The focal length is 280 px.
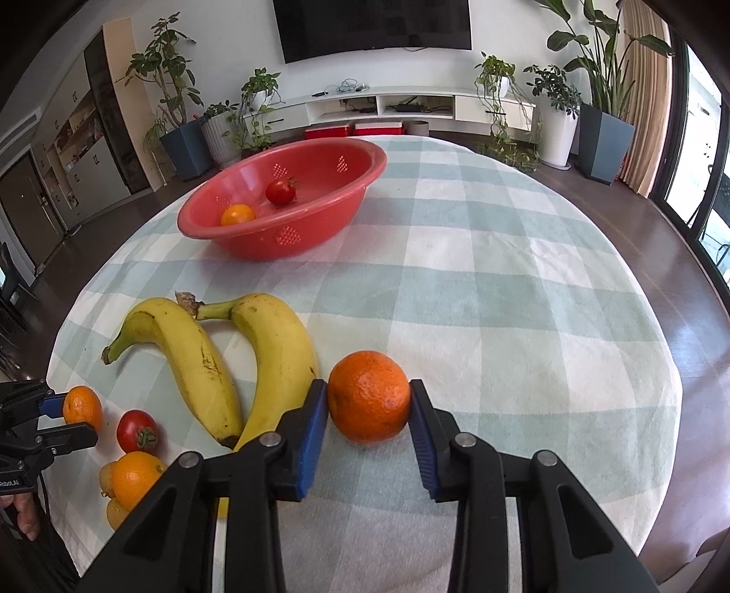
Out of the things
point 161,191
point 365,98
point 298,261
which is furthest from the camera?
point 161,191

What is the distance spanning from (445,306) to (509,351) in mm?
49

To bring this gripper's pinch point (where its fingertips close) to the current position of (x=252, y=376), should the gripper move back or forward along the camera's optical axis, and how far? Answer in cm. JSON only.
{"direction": "forward", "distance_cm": 2.5}

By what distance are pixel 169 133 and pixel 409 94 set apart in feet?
6.356

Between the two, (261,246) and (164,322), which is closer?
(164,322)

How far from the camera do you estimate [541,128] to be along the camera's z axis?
4.134 feet

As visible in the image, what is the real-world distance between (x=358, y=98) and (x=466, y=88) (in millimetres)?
792

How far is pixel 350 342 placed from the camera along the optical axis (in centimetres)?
16.2

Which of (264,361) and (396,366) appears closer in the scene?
(396,366)

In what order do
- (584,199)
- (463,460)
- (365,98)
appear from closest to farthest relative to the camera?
(463,460) → (584,199) → (365,98)

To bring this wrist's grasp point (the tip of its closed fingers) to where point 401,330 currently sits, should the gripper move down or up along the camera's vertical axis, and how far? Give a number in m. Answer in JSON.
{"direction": "up", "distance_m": 0.029}

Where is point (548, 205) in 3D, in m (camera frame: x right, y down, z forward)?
(0.202, -0.123, 0.244)

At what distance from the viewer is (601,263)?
0.594ft

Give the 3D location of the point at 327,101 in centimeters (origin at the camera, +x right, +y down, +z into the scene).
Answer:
(-29.2, -162.3, 164.0)

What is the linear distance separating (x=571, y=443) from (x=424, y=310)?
0.388ft

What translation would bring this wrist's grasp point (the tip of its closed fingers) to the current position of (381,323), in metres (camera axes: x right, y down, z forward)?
(0.008, -0.033, 0.038)

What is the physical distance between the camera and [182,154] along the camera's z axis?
1.705 meters

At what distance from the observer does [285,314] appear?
0.151m

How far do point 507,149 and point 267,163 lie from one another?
5.628 ft

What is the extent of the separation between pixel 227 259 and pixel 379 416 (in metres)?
0.210

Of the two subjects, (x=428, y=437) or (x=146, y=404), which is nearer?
(x=428, y=437)

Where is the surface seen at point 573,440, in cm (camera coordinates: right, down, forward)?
(10.7, 6.4, 10.5)

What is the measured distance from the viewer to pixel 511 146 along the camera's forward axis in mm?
1346

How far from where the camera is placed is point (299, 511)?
0.105 meters

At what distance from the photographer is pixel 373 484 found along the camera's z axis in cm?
11.2

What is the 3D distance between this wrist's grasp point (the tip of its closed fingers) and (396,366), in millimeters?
30

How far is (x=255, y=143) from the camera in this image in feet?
5.523
